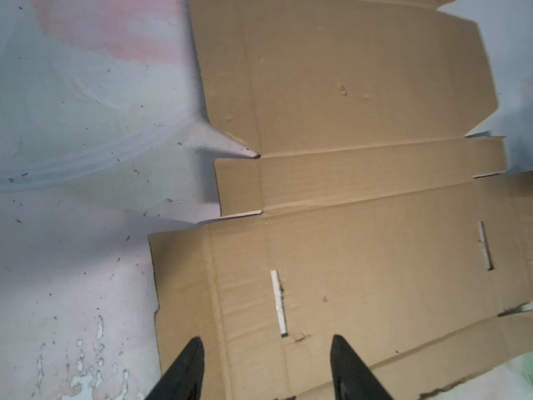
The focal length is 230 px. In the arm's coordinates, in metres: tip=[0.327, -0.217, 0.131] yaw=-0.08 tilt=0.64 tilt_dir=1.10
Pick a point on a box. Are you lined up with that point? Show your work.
Box: pixel (371, 238)
Spot straight below the gripper: (225, 290)
Offset right in the picture ≈ 0.155 m
Offset up in the picture ≈ 0.043 m
Picture right, in the arm's axes = (cos(yaw), sin(yaw)) = (cos(-0.08), sin(-0.08)) = (0.997, -0.080)
Picture up, in the arm's axes = (-sin(yaw), cos(yaw)) = (0.080, 0.997)
Move = offset right × picture right + offset up × picture up = 0.155 × (0.997, -0.080) + 0.043 × (0.080, 0.997) = (0.158, 0.030) m
New position = tip + move = (0.327, -0.217) + (0.158, 0.030) = (0.485, -0.187) m
Distance to move = √(0.158² + 0.030²) = 0.161 m
Lined up (within 0.02 m)? 0.161 ≥ 0.02, so no
